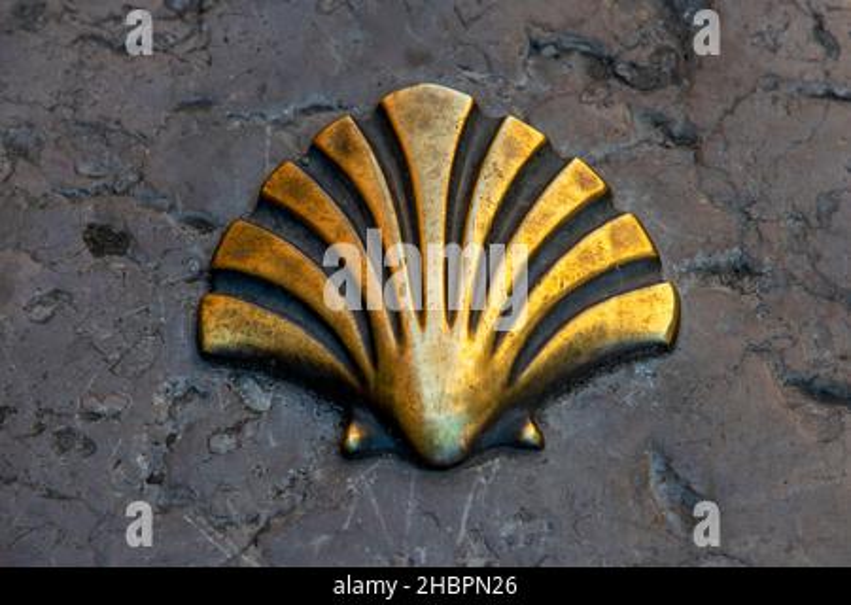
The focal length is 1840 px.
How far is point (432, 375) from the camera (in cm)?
38.7
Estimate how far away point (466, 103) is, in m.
0.416
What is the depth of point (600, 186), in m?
0.410
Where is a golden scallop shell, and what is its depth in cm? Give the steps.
Position in the image: (437, 346)
Opposite edges: (214, 267), (672, 286)
Span in the image = sqrt((672 - 214)**2 + (286 - 267)**2) = 458 px
True span ~ 10.0 cm
Distance = focal length * true span / span in the image = 1840 * 10.0 / 458 = 40.2 cm
